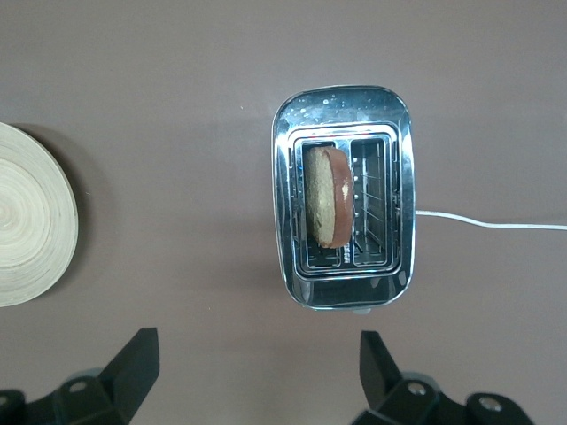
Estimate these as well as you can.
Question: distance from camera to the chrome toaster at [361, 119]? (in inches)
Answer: 14.2 inches

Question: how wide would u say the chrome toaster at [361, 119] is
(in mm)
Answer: 153 millimeters

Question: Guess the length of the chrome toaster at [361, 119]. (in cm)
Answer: 24.7 centimeters

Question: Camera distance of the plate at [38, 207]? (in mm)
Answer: 558 millimeters

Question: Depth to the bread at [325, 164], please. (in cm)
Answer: 34.3 centimeters

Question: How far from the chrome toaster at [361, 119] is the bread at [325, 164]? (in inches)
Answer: 2.6 inches

